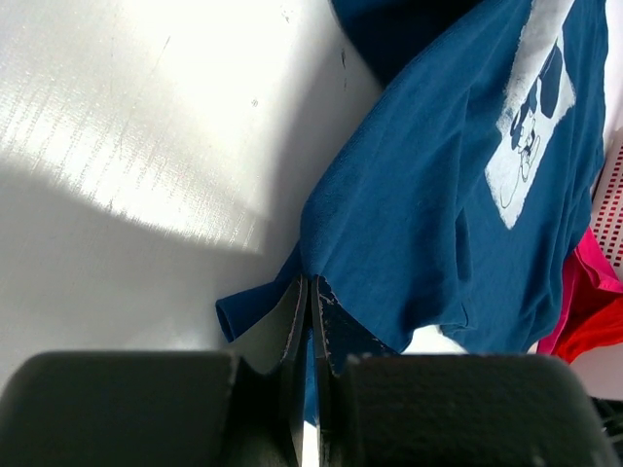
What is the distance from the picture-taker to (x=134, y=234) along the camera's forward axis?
0.108 metres

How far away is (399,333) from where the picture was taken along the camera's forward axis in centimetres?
22.2

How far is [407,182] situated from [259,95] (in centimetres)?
9.9

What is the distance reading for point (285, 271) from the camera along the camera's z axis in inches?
5.95

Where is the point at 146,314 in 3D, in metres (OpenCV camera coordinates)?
(-0.051, 0.023, 0.116)

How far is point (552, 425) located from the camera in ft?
0.098

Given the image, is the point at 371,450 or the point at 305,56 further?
the point at 305,56

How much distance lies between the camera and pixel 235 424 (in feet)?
0.108

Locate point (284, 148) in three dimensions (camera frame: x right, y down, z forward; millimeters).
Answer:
(-10, -33, 139)

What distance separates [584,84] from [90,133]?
1.618 ft

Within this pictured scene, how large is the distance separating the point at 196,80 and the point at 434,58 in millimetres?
118

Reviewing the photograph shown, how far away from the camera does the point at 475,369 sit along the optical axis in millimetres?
33

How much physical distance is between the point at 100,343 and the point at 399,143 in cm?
14.7

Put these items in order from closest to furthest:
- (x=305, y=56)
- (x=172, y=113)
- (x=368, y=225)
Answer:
(x=172, y=113)
(x=305, y=56)
(x=368, y=225)

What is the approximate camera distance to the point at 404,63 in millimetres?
177

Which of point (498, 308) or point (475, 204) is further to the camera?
point (498, 308)

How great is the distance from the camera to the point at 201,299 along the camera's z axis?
0.420 ft

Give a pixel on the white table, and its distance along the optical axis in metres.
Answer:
(118, 127), 0.099 metres
